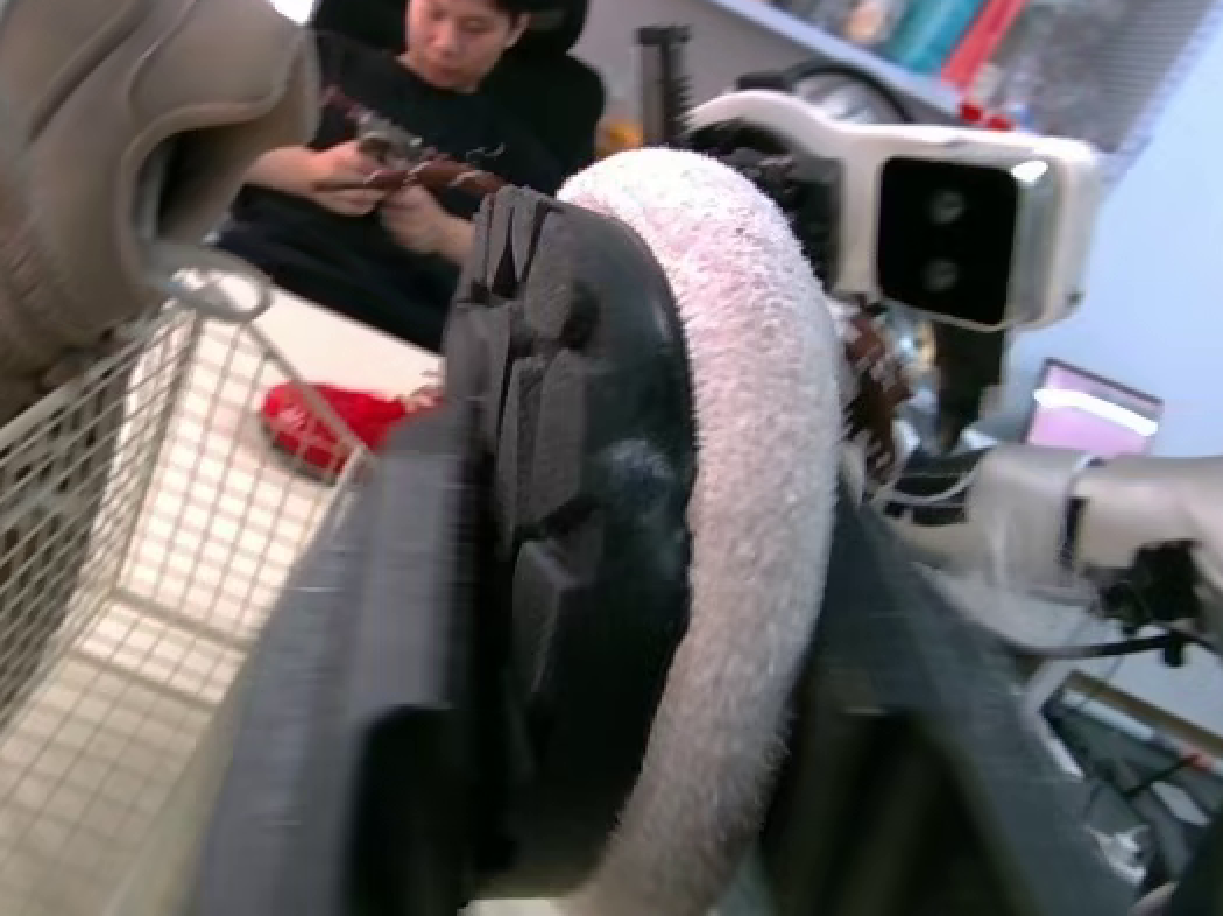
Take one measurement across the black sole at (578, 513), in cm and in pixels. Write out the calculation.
Real span: about 5.0 cm
Edges: (553, 202), (606, 841)
Span in the image = sqrt((606 - 553)^2 + (841 - 202)^2) = 641 px
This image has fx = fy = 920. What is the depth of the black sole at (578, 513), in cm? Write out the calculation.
Distance = focal length * real span / span in the image = 920 * 5.0 / 641 = 7.2 cm
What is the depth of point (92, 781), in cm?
34.9
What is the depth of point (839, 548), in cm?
6.8
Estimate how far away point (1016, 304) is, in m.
0.226
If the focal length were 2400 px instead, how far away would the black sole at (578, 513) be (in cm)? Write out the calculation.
Distance = focal length * real span / span in the image = 2400 * 5.0 / 641 = 18.7 cm
